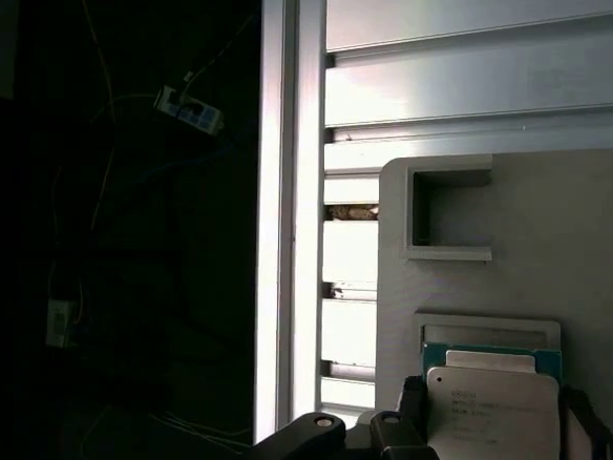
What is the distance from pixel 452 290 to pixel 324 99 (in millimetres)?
125

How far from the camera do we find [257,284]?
23.6 centimetres

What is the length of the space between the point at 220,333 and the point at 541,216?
1.220 metres

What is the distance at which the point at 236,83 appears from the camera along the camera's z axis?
51.43 inches

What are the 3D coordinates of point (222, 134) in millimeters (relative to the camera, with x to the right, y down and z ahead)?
(-266, -299, 1323)

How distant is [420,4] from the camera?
20.9cm

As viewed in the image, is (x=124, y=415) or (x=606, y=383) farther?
(x=124, y=415)

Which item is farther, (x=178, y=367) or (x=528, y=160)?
(x=178, y=367)

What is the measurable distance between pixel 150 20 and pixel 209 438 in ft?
4.807

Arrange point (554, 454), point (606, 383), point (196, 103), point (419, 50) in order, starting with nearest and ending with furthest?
1. point (554, 454)
2. point (606, 383)
3. point (419, 50)
4. point (196, 103)

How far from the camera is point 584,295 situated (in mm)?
159

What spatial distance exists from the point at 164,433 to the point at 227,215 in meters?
0.783

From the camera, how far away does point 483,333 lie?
0.176m

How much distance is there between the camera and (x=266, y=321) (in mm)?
233

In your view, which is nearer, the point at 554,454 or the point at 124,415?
the point at 554,454

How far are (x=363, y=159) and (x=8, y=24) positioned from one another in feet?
6.028

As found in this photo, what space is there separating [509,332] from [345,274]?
8.5 centimetres

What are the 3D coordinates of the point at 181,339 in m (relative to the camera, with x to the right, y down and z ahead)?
(-0.418, 0.366, 1.383)

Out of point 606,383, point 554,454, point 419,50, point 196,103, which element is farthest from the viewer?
point 196,103

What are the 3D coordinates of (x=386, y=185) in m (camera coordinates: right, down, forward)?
(0.041, -0.023, 0.213)

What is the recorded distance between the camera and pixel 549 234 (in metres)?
0.168

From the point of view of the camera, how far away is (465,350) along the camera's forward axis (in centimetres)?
15.4

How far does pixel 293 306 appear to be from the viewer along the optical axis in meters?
0.234
